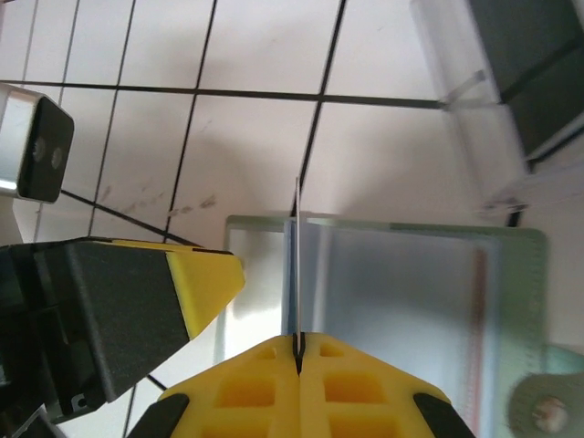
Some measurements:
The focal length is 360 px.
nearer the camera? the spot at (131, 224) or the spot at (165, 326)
spot at (165, 326)
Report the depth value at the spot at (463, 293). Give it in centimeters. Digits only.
14.3
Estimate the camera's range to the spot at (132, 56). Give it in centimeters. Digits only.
28.9
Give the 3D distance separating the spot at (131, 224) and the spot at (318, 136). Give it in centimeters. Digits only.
16.8
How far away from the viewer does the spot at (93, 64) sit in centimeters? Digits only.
32.3
